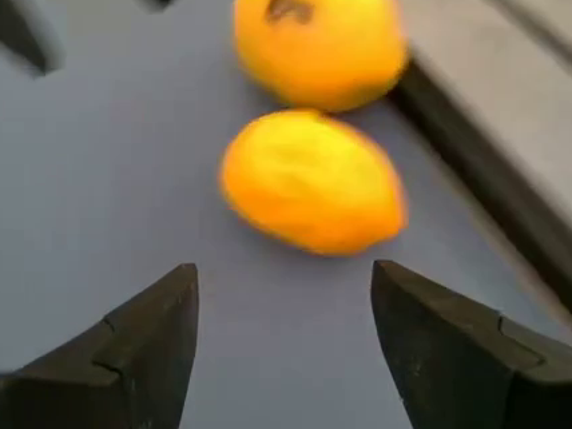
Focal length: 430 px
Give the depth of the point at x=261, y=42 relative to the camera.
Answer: 20.5 cm.
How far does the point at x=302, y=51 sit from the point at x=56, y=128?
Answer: 14.2 cm.
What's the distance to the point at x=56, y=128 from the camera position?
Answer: 22.9 cm.
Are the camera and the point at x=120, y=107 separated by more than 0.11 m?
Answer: Yes.
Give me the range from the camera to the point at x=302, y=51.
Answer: 19.6 cm.
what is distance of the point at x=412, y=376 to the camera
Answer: 8.9 cm.
